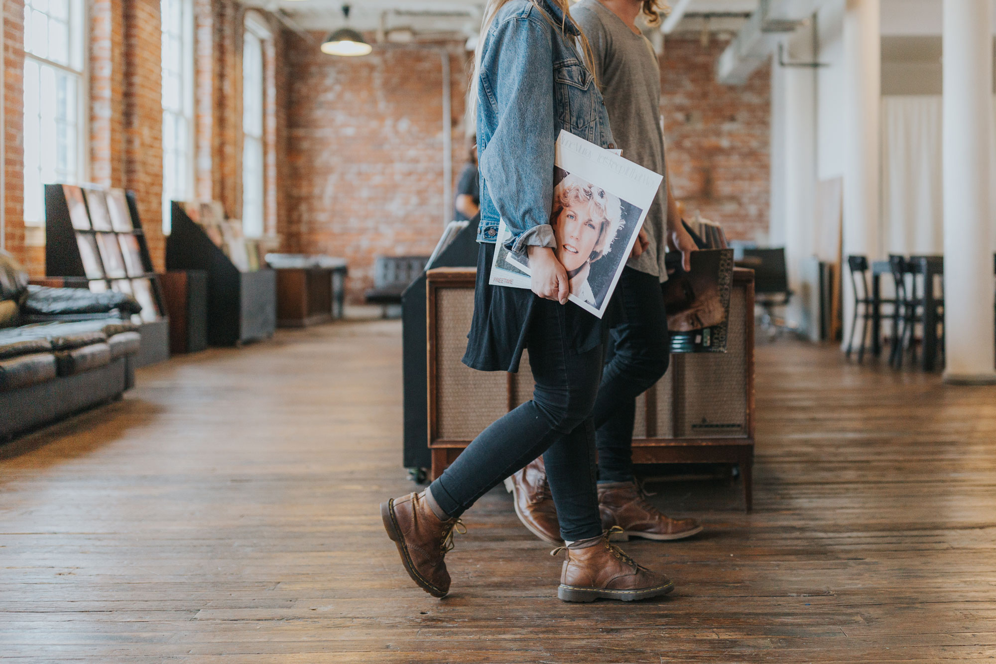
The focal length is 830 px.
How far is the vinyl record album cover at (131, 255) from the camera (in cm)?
648.0
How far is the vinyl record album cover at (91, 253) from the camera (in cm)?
586.7
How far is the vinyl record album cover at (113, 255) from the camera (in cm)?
616.0
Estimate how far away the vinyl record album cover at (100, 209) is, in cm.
613.3
